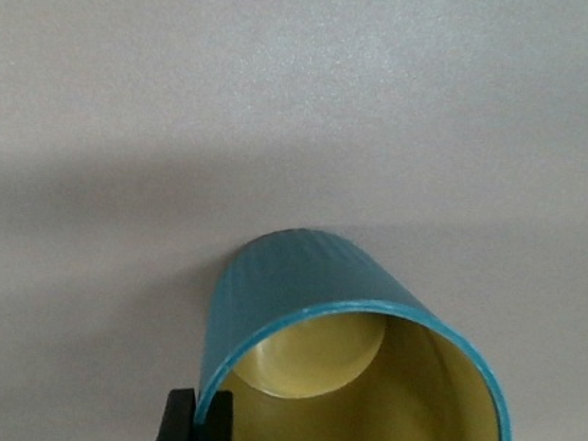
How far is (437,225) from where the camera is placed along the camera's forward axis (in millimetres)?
227

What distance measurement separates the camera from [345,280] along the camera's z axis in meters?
0.155

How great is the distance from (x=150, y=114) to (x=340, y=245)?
0.086 m

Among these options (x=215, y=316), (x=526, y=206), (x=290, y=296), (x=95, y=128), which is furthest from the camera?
(x=526, y=206)

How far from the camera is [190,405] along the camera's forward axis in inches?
5.79

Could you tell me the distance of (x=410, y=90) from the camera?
0.216 meters

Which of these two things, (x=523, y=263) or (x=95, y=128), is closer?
(x=95, y=128)

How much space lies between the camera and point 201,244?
21.8 centimetres

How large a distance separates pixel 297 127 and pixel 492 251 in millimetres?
93

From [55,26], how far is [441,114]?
149 mm

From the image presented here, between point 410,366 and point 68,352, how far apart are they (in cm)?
13.4

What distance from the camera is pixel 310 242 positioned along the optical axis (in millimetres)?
200

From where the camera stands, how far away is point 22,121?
20.1cm

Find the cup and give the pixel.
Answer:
[349,332]

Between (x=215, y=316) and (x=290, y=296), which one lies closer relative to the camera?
(x=290, y=296)

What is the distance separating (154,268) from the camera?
21.7 cm

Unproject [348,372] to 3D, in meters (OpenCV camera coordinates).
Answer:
(0.021, 0.060, 0.222)

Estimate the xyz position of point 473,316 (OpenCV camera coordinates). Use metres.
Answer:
(0.073, 0.039, 0.236)
